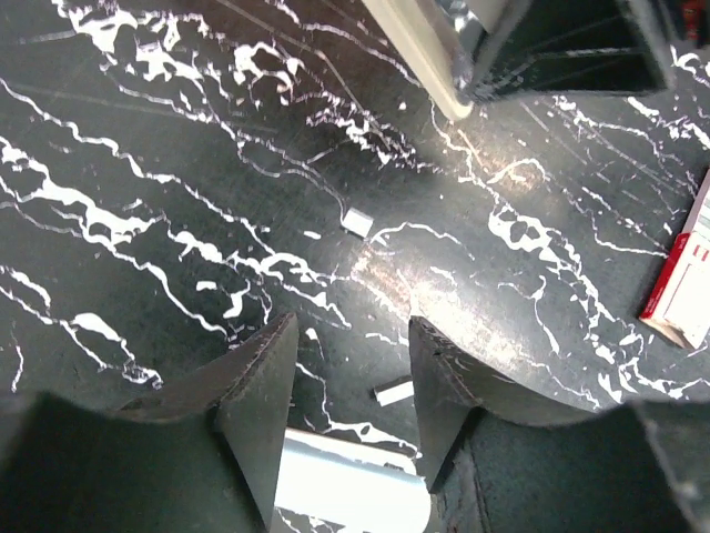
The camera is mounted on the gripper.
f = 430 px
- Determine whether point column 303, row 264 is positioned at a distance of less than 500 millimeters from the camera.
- Yes.
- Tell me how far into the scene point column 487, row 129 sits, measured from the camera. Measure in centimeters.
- 28.5 centimeters.
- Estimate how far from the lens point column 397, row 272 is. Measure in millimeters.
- Point column 397, row 272 sits about 269 millimeters away.
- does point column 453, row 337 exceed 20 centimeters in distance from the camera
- Yes.
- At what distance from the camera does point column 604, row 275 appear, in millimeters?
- 288 millimeters.
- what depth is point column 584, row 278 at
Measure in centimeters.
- 28.6 centimeters or so.
